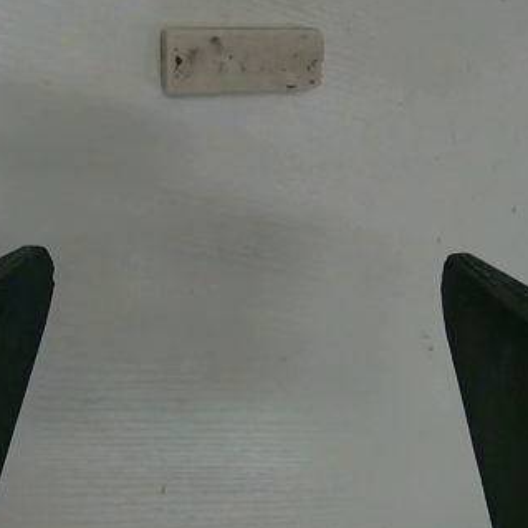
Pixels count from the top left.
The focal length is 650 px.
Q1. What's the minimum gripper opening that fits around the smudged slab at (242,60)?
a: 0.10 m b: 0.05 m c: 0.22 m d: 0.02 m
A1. d: 0.02 m

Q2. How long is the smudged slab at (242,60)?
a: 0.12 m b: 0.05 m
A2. b: 0.05 m

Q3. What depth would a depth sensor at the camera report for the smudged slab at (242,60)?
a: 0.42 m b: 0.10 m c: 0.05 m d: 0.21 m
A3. d: 0.21 m

